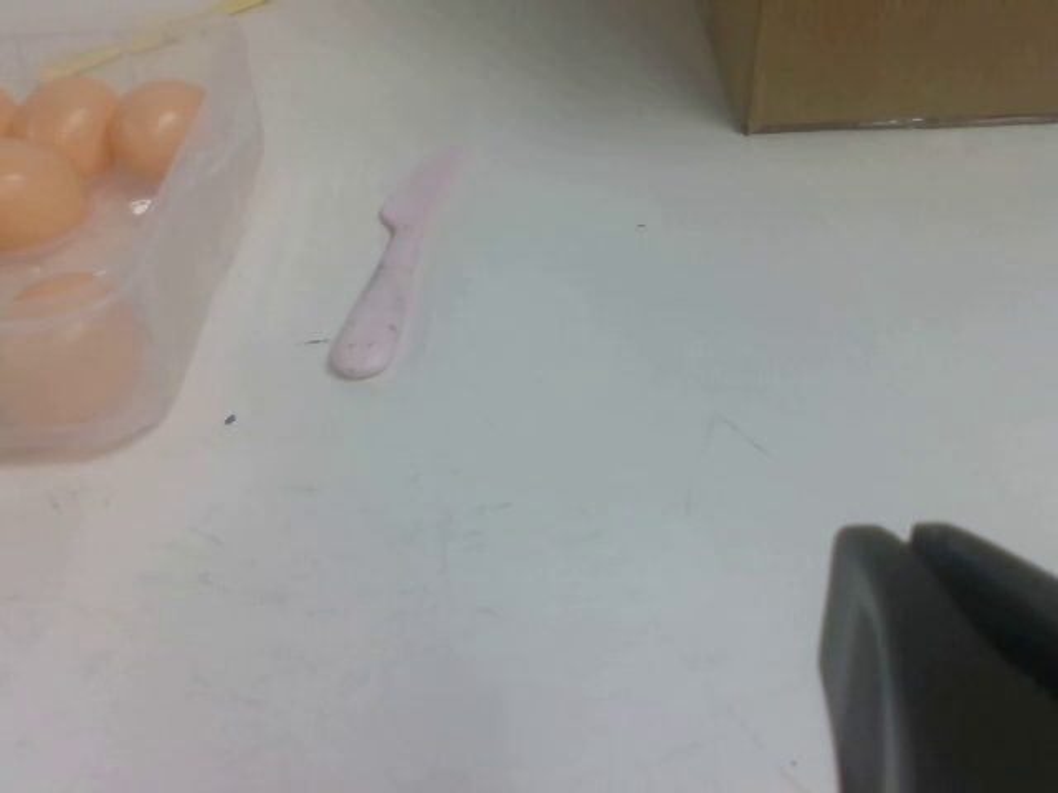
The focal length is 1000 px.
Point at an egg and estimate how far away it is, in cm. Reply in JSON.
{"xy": [156, 114], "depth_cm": 40.7}
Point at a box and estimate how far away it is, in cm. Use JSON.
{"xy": [805, 65], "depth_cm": 42.0}
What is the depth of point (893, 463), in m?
0.29
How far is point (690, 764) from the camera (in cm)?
22.3
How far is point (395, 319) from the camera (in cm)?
35.7
